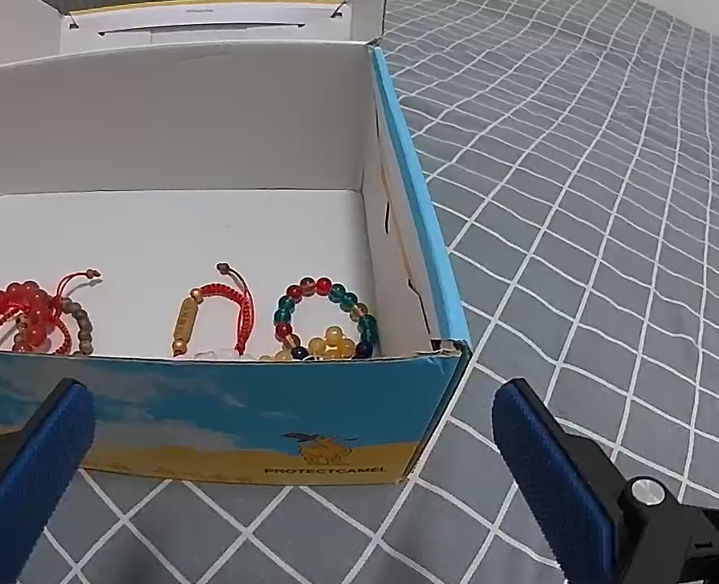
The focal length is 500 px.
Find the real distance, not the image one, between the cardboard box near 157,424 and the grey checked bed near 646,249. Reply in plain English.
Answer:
I get 38.1 centimetres.
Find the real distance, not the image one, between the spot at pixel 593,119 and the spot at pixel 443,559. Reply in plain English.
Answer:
I get 52.5 centimetres.
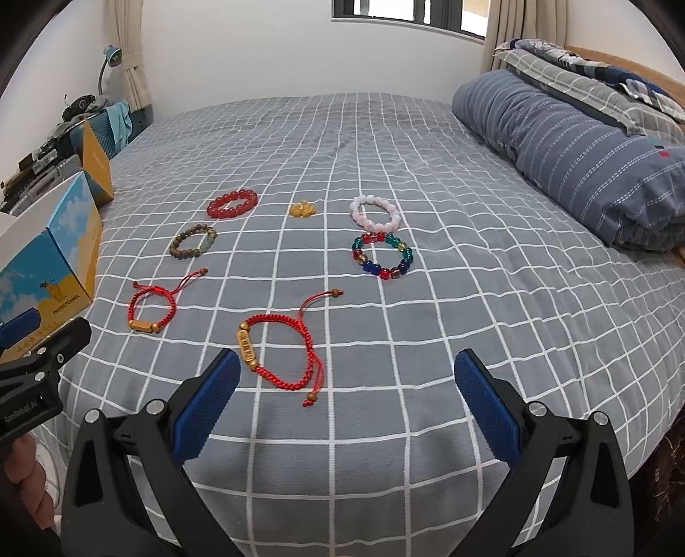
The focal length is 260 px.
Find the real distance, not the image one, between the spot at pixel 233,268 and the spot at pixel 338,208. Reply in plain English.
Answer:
I get 15.8 centimetres.
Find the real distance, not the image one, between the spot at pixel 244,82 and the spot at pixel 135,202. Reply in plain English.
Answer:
I get 90.1 centimetres.
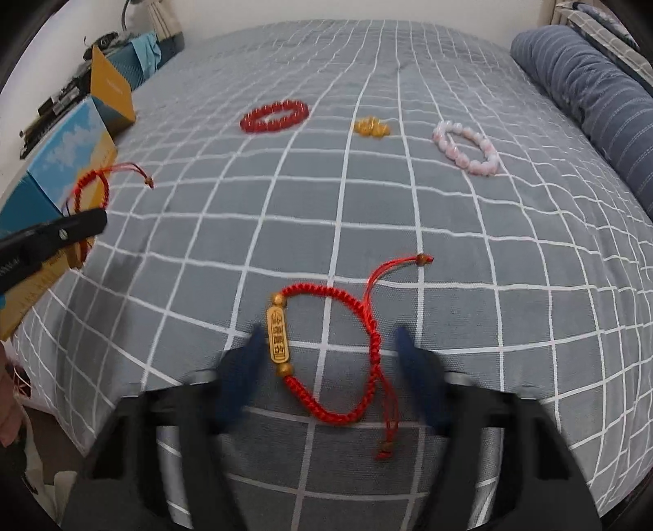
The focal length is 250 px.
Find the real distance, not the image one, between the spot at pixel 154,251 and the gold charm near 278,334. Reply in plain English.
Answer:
I get 12.3 centimetres.
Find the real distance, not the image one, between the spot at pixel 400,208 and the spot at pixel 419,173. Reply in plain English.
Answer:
I get 4.3 centimetres.
